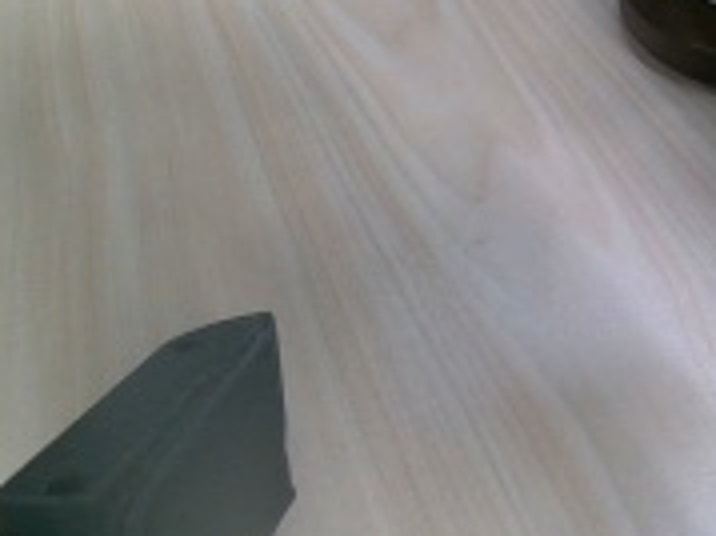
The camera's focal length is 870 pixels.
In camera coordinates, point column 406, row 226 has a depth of 22 cm.
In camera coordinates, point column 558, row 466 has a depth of 17 cm.
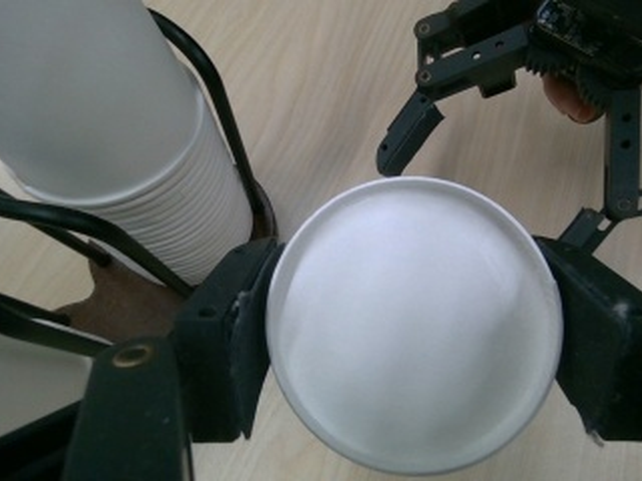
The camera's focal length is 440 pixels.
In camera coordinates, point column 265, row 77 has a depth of 32 cm.
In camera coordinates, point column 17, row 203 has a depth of 14 cm.
